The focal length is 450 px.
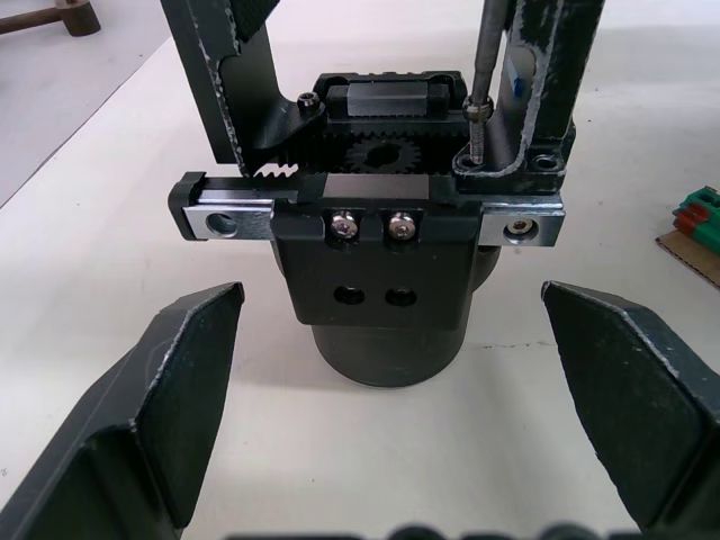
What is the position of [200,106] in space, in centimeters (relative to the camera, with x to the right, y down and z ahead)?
(-3.0, -3.0, 8.1)

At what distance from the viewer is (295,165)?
10.6 cm

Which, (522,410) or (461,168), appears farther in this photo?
(522,410)

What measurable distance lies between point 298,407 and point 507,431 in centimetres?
5.6

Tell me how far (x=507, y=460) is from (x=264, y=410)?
0.215 ft

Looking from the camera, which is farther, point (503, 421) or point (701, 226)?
point (701, 226)

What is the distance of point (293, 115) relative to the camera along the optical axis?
10.1cm

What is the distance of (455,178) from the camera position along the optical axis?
0.080 metres

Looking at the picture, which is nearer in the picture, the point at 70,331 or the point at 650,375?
the point at 650,375

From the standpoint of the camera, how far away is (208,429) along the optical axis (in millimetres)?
77

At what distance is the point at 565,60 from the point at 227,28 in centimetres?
5.1

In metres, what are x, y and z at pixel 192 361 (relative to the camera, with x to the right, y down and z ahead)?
(-0.028, 0.015, 0.073)

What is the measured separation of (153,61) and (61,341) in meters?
0.237

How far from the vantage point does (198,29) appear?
67mm

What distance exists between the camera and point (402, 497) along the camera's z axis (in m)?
0.106

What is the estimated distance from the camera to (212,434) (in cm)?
7.9

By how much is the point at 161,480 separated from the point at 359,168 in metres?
0.068

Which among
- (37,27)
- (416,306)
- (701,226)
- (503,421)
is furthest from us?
(37,27)

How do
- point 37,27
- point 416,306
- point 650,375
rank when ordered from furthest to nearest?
point 37,27, point 416,306, point 650,375

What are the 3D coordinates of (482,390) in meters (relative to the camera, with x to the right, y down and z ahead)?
(0.034, 0.034, 0.122)

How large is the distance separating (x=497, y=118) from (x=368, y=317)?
4.8 centimetres

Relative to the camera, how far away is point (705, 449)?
5.8 centimetres

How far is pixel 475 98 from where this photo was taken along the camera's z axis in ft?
0.256
